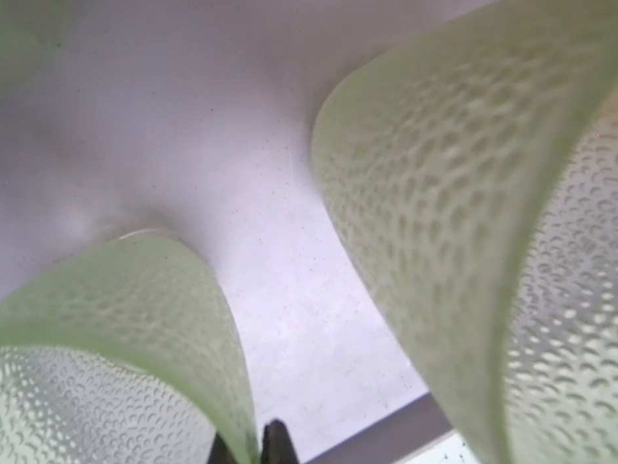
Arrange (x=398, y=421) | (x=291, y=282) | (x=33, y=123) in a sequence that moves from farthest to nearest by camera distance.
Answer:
(x=398, y=421) > (x=291, y=282) > (x=33, y=123)

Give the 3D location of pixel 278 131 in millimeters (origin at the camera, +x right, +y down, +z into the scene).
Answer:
(-11, -32, 147)

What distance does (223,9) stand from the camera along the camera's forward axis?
13.0cm

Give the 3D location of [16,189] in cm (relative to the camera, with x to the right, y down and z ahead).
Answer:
(-9.4, -1.3, 13.1)

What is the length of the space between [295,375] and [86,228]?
0.094 metres

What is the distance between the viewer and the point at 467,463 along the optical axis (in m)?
0.217

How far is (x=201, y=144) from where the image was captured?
14.1 centimetres

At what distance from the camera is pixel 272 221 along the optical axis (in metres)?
0.156

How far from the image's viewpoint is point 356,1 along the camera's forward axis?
14.0cm

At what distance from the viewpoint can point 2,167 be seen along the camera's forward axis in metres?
0.128

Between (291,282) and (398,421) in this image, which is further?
(398,421)

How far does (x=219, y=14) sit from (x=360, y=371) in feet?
0.440

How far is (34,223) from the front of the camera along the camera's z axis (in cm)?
13.5

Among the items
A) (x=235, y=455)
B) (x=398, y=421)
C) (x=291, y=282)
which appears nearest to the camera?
(x=235, y=455)

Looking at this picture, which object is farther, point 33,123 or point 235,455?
point 33,123

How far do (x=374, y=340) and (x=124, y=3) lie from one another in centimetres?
14.3

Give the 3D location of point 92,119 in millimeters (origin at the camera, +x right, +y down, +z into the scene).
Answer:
(-69, -33, 130)

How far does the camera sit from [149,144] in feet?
0.450

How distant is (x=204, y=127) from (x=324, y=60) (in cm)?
4.4

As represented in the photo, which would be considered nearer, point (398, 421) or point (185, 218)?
point (185, 218)

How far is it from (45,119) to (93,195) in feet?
0.087

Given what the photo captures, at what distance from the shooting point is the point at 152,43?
0.420ft
